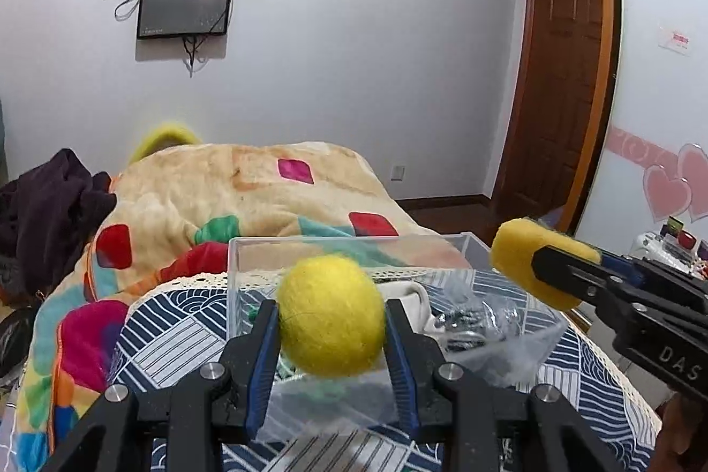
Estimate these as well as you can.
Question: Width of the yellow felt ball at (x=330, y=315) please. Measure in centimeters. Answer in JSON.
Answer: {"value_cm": 3.6}

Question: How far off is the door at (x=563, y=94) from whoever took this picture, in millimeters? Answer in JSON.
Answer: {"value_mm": 1559}

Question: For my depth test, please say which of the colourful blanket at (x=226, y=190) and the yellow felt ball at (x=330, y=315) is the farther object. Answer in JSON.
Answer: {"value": "colourful blanket"}

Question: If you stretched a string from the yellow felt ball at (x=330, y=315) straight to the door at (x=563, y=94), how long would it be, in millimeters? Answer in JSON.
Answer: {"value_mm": 2212}

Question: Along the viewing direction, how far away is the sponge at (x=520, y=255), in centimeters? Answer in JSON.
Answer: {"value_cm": 15.6}

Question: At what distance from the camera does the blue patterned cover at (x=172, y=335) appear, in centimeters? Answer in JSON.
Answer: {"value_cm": 25.5}

